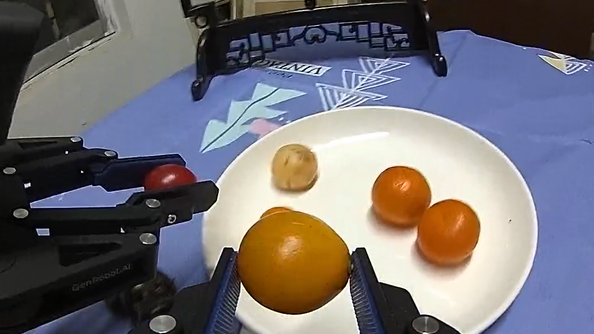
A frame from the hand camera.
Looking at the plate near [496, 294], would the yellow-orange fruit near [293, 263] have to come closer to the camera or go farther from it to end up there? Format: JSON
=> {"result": "farther"}
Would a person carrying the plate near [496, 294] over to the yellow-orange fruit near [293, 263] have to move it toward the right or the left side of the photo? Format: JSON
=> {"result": "left"}
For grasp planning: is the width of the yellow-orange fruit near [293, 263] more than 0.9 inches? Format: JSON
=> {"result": true}
